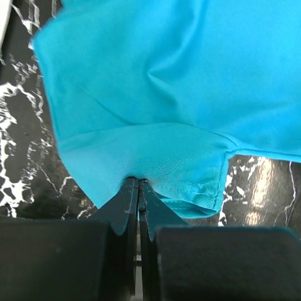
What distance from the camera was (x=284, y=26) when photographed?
0.240 metres

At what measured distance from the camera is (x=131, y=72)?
231mm

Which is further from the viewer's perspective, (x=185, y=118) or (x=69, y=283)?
(x=185, y=118)

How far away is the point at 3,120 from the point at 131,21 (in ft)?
0.564

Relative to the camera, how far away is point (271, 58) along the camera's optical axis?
0.244 m

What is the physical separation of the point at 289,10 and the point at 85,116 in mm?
219

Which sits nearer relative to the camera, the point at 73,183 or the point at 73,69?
the point at 73,69

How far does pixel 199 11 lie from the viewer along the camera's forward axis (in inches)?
8.98

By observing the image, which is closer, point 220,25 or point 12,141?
point 220,25

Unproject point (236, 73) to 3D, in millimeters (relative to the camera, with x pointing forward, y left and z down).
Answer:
(242, -84, -75)

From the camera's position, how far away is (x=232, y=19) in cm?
23.4

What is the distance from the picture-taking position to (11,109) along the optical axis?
0.851 ft

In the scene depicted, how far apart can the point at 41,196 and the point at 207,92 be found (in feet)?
0.720

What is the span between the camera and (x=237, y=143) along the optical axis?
0.248 m

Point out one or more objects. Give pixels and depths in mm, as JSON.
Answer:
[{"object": "teal cloth", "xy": [192, 82], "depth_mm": 238}]

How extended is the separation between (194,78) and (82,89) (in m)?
0.109

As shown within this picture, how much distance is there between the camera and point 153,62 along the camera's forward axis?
9.08 inches

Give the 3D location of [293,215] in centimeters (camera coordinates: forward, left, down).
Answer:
(29.8, -17.2, 7.9)
